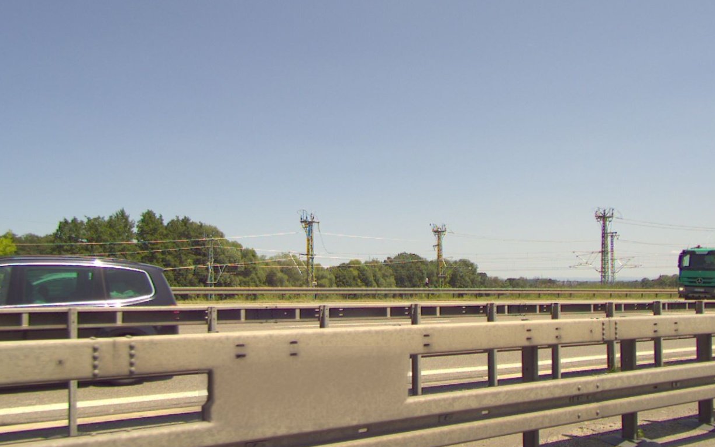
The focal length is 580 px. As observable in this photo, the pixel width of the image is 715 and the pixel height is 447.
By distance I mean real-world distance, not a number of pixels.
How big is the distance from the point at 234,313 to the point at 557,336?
323 centimetres

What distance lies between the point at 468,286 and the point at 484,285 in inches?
60.5

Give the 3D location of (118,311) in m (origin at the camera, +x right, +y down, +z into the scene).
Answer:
(-2.32, 0.82, 5.39)

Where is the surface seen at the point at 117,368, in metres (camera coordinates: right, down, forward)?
(-1.18, 0.69, 2.71)

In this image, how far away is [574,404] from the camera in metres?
4.30

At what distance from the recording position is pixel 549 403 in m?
4.18

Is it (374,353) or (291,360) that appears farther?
(374,353)

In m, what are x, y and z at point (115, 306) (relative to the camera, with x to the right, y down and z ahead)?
(-2.29, 0.75, 5.23)

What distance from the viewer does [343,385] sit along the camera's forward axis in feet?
25.3

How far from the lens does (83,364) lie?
8.54 ft

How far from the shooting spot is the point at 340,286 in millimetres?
31698

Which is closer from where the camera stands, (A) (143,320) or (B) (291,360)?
(B) (291,360)

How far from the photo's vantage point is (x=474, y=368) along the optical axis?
928 cm

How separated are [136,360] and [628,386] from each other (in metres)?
3.99

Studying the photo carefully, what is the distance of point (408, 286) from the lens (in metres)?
34.4

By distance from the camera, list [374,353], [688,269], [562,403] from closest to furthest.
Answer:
[374,353] → [562,403] → [688,269]

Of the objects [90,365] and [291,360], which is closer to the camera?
[90,365]

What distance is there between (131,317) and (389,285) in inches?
1128

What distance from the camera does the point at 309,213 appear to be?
60720 mm

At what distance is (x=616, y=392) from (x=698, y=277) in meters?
34.3

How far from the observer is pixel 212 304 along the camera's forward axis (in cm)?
574

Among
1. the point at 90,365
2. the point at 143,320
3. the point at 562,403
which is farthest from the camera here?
the point at 143,320

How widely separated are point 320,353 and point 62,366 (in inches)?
55.4
